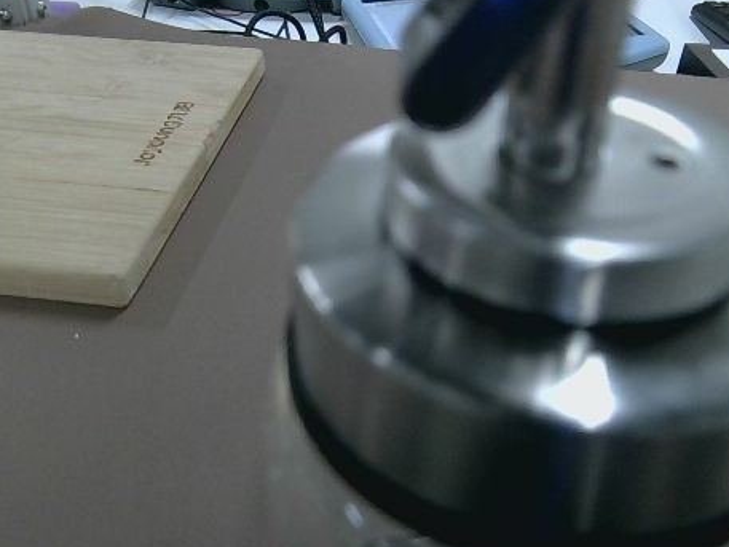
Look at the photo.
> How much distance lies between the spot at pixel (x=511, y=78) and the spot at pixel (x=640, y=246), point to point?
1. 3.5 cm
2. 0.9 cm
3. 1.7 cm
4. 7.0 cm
4
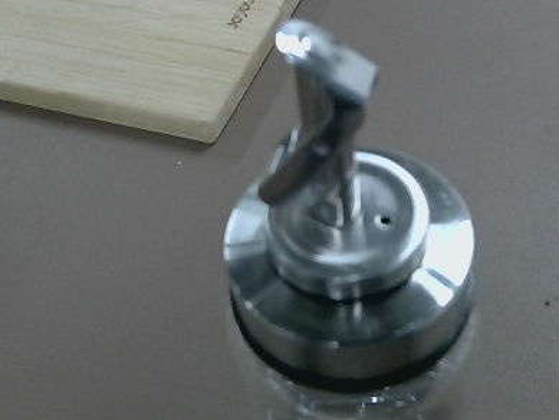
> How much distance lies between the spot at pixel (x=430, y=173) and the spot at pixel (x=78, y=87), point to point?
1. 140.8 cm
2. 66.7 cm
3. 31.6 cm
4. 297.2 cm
3
